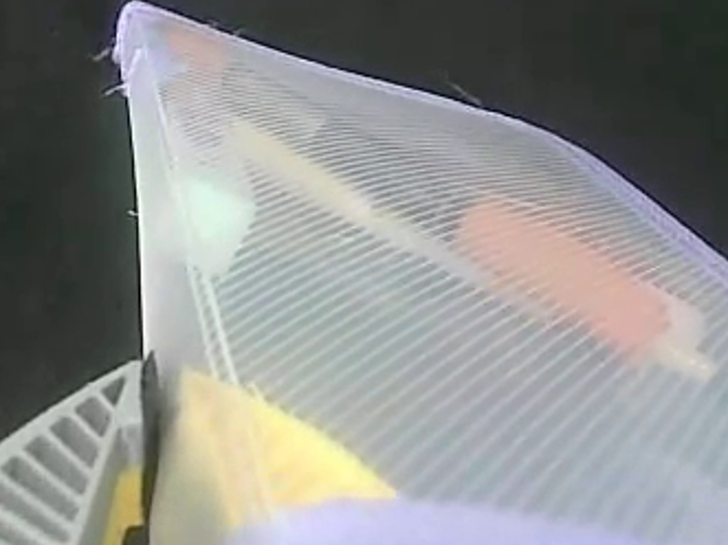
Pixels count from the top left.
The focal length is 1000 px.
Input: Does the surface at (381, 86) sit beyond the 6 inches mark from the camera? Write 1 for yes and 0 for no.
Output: 1
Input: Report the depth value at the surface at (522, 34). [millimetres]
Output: 286 millimetres
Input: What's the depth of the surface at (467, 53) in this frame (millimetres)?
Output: 282 millimetres
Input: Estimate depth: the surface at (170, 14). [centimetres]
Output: 25.6 centimetres
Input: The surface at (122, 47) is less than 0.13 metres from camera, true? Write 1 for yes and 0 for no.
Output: 0
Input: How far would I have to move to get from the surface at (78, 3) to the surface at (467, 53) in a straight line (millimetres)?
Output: 107 millimetres
